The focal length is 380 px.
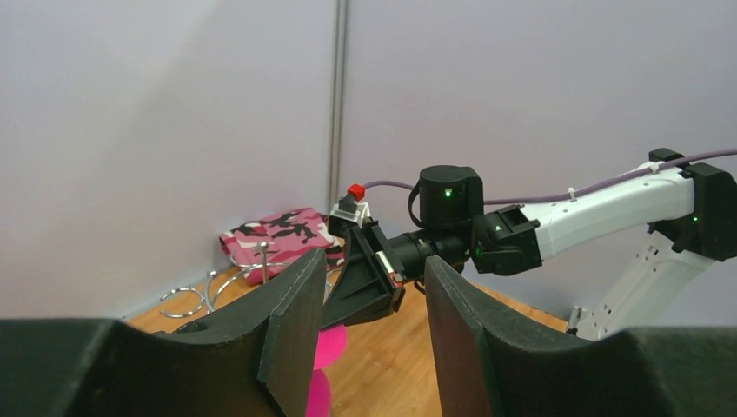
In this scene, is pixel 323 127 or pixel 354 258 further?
pixel 323 127

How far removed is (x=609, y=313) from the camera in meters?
0.527

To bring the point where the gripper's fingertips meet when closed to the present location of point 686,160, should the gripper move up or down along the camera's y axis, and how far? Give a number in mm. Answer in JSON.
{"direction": "up", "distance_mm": 80}

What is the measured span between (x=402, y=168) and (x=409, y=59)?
277 mm

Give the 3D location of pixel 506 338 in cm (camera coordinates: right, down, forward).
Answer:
(2.3, 2.2, 6.5)

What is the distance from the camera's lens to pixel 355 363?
67.4 cm

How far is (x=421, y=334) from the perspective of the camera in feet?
2.478

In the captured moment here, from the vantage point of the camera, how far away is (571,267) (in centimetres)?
85.4

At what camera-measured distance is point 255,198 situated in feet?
3.072

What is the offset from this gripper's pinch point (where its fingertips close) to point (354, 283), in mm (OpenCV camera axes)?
(-22, 58, 254)

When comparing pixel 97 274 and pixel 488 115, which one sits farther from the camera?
pixel 488 115

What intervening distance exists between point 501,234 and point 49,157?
2.168 ft

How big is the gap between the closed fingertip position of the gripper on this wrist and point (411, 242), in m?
0.291

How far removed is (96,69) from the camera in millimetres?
576

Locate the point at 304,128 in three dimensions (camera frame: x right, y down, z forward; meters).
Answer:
(-0.188, -0.225, 1.002)

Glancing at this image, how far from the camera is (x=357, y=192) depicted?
18.83 inches

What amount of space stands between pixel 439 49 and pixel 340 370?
717 mm

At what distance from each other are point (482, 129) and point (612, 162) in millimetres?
273

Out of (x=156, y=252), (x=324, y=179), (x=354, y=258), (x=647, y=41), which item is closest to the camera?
(x=354, y=258)

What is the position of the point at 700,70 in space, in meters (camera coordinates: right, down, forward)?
(0.554, -0.241, 0.631)

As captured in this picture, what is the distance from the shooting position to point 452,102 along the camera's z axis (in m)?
0.886

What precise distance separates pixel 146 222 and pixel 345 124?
57.3 cm

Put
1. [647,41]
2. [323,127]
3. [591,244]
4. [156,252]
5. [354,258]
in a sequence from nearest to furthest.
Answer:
[354,258]
[647,41]
[156,252]
[591,244]
[323,127]

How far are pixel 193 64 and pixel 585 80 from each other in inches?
29.68

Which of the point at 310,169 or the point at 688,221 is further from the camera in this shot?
the point at 310,169

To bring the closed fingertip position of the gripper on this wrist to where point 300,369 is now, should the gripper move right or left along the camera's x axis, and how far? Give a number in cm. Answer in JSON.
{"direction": "left", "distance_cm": 2.0}

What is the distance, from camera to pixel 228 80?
770 mm
